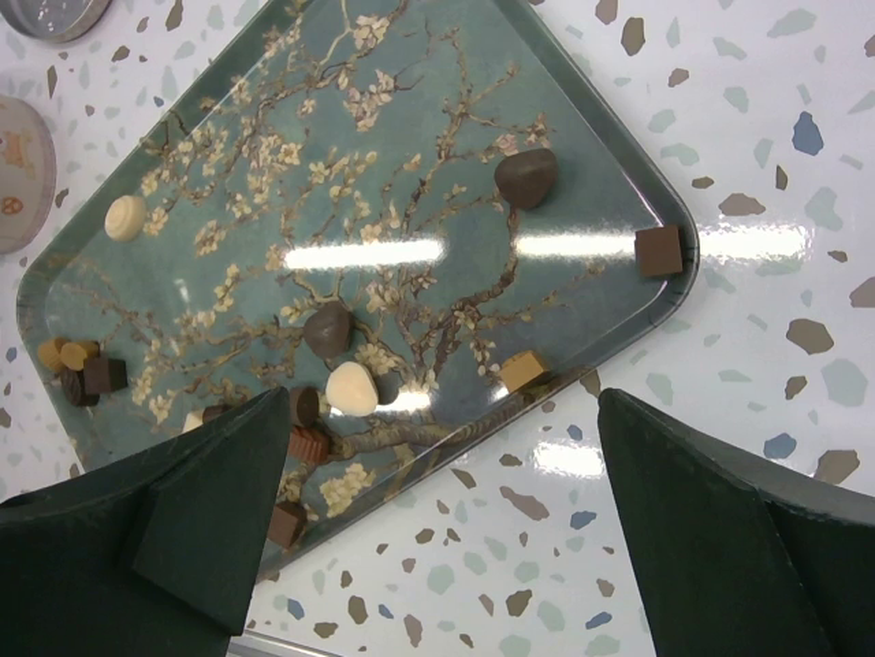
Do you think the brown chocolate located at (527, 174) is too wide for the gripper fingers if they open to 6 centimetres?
no

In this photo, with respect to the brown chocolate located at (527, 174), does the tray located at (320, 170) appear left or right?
left

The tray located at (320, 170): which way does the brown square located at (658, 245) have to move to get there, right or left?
left

